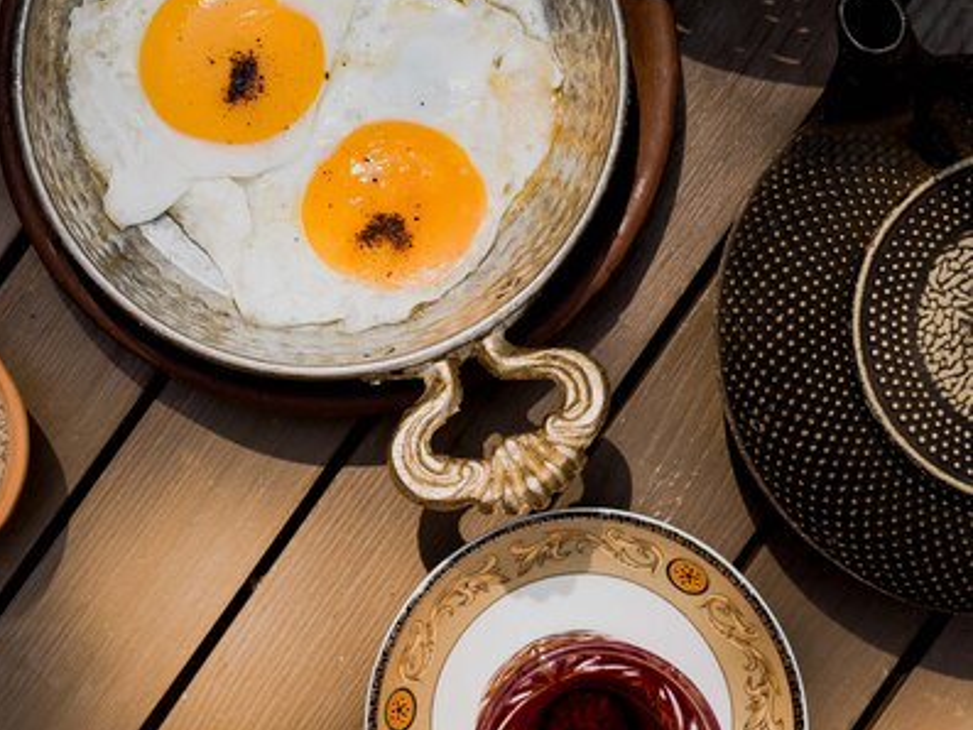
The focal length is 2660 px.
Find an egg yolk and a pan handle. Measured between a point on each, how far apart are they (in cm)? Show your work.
Egg yolk: pixel (231, 60), depth: about 60.6 cm
Pan handle: pixel (513, 454), depth: about 56.1 cm
Difference across the image: about 10.3 cm
Depth difference = 60.6 - 56.1 = 4.5 cm
Distance = sqrt(difference across the image^2 + depth difference^2) = sqrt(10.3^2 + 4.5^2) = 11.2 cm
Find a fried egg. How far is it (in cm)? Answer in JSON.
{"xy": [238, 3], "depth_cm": 60.6}
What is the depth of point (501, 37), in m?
0.610
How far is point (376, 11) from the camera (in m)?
0.609
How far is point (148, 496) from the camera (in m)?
0.635
